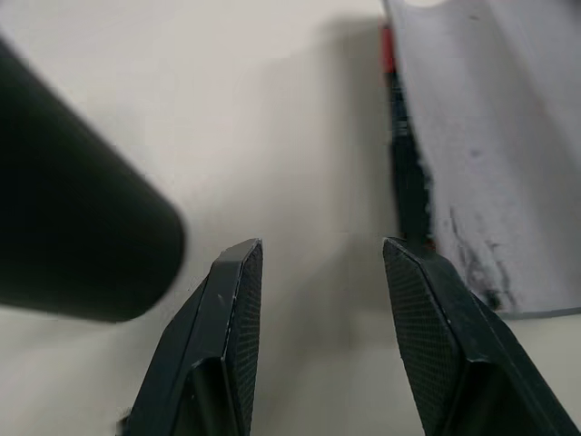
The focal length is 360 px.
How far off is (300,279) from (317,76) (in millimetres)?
104

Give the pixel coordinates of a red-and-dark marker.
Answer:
(399, 154)

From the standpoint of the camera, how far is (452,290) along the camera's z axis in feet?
0.226

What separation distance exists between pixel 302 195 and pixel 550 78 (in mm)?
105

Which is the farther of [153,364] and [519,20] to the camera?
[519,20]

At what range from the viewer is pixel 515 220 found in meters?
0.114

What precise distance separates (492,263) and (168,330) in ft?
0.298

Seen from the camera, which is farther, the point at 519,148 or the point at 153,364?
the point at 519,148

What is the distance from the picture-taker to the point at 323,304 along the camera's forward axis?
0.119 meters

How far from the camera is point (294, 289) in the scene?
12.6 cm

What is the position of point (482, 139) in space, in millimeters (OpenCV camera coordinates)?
(70, -30, 131)

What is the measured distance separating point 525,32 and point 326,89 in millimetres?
86

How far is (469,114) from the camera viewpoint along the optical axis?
13.8cm

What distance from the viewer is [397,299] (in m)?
0.098

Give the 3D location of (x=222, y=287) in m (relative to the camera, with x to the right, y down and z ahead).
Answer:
(-0.014, 0.014, 0.072)

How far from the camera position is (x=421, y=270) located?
7.4 cm

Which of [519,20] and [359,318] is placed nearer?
[359,318]

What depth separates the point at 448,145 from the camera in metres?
0.130
